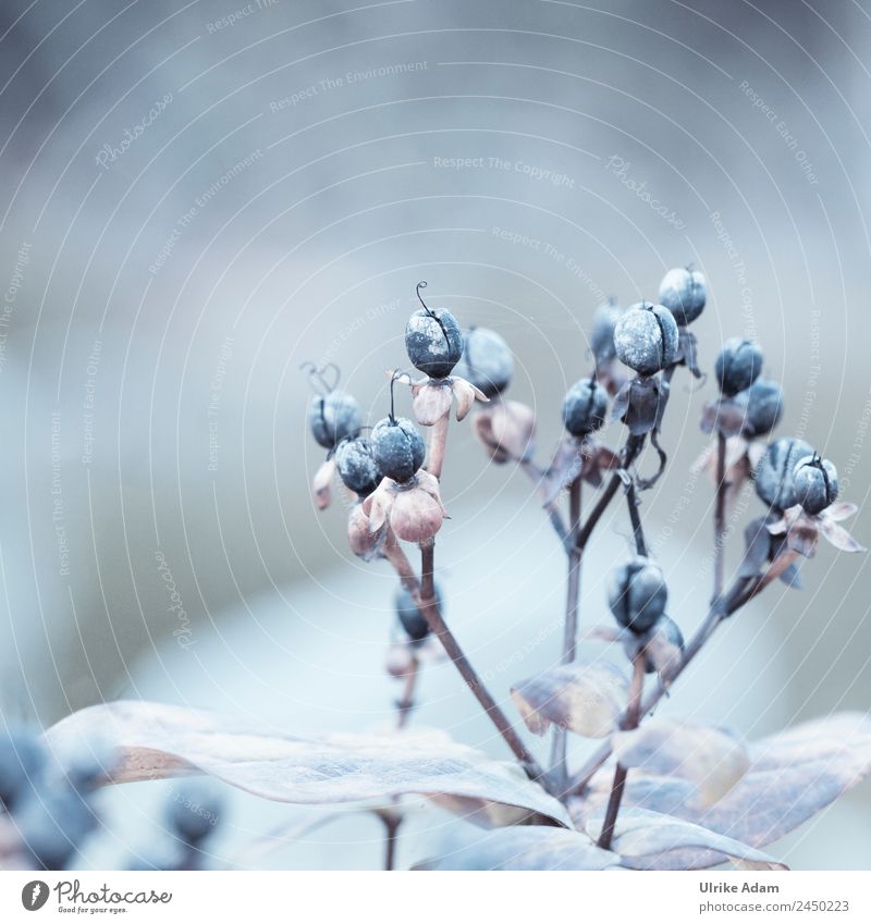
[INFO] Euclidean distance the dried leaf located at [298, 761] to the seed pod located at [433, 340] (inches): 2.4
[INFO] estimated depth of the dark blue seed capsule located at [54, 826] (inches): 8.2
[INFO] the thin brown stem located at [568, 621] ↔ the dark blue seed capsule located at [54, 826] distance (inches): 3.1
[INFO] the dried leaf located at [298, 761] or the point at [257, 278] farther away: point at [257, 278]
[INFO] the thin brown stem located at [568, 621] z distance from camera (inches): 7.8
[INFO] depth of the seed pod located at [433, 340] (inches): 7.0
